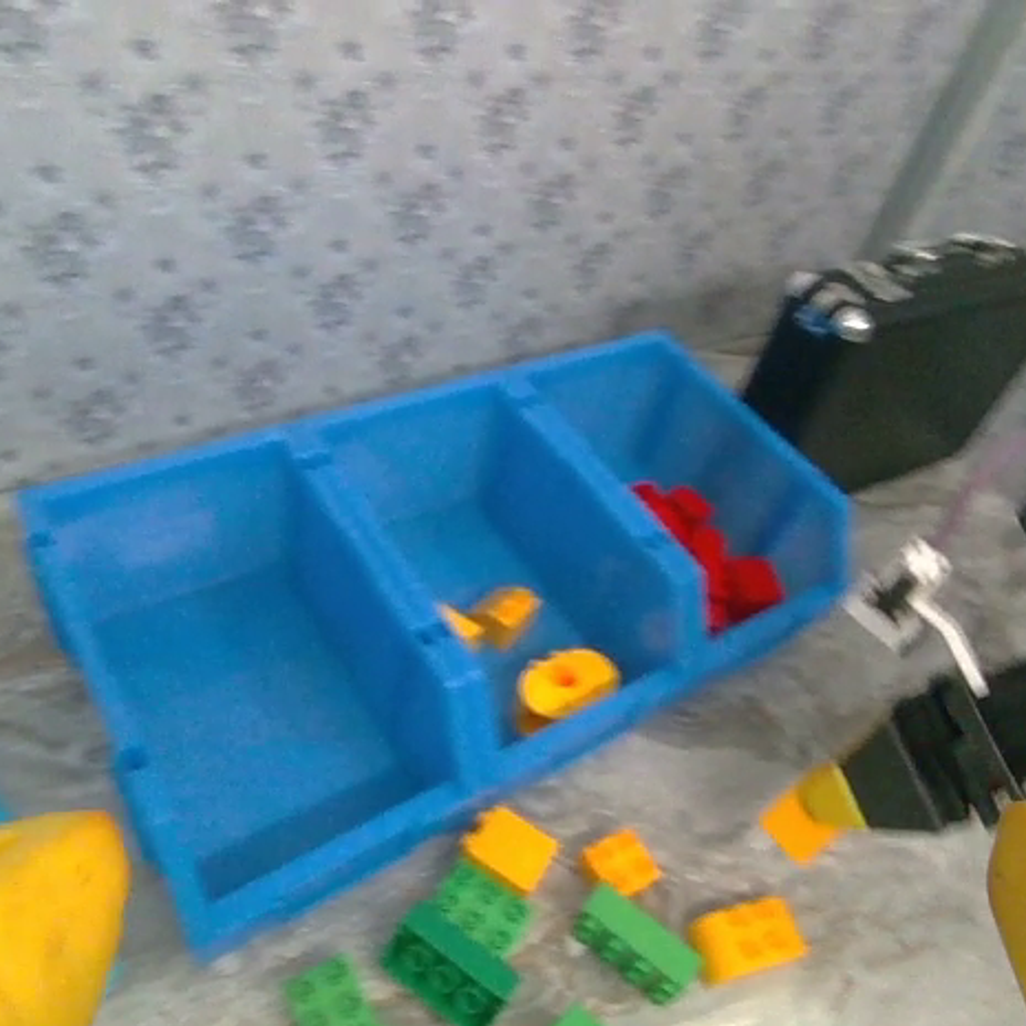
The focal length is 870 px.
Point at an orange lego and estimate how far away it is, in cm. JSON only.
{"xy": [508, 848], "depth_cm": 45.5}
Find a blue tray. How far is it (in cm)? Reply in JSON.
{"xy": [243, 590], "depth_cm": 56.1}
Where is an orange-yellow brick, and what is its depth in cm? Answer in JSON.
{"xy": [742, 938], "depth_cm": 45.9}
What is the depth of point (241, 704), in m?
0.507
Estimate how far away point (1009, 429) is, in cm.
87.4
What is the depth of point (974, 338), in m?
0.645
